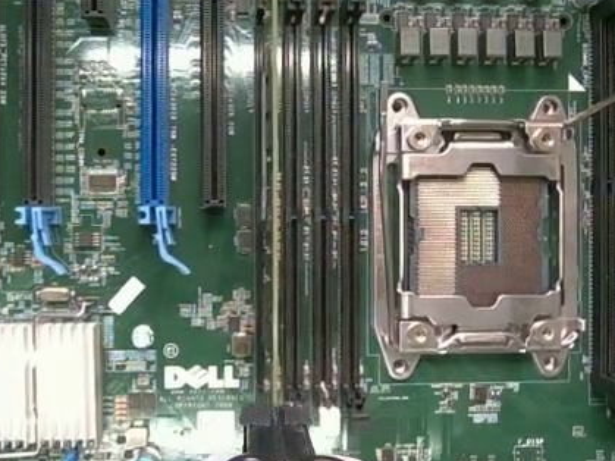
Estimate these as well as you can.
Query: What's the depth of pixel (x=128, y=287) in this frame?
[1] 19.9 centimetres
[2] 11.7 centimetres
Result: 1
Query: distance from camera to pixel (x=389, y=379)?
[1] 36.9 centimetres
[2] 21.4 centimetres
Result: 2
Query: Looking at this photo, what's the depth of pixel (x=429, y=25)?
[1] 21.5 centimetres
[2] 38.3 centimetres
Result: 1
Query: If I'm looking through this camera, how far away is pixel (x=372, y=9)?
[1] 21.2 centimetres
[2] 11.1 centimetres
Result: 1
